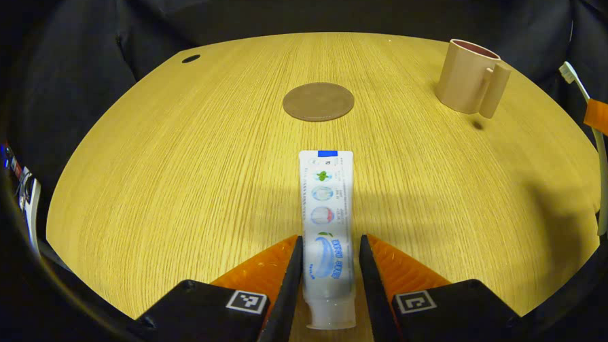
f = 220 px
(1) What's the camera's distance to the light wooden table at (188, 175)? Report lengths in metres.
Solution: about 0.202 metres
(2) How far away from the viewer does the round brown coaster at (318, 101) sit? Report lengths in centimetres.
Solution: about 25.6 centimetres
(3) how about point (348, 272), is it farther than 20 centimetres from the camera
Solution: no
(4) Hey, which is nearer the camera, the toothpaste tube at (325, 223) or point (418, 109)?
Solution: the toothpaste tube at (325, 223)
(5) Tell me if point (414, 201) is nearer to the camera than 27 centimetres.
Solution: yes
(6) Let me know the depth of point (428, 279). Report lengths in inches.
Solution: about 3.2 inches
